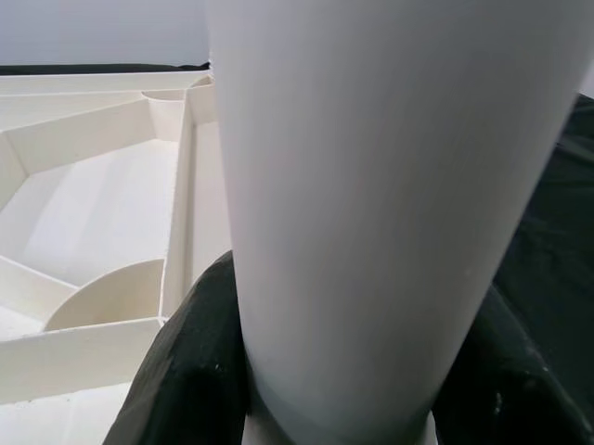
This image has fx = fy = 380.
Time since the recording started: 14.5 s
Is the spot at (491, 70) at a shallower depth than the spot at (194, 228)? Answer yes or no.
yes

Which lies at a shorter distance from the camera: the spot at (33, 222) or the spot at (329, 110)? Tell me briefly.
The nearer one is the spot at (329, 110).

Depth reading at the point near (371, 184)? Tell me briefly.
I'd estimate 49mm.

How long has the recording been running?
The recording has been running for 14.5 s.

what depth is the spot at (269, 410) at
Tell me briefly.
Maybe 61mm.

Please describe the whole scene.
A large, smooth, pale grey or white rounded object fills the middle of the view, with dark gripper parts on either side of its lower end. To the left is an off-white tray with raised dividers, and to the right is a dark, wrinkled surface. A plain light grey background shows at the top left.

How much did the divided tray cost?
The photo doesn't show what the tray cost, so I can't tell.

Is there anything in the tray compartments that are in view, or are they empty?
The parts of the compartments that can be seen look empty.

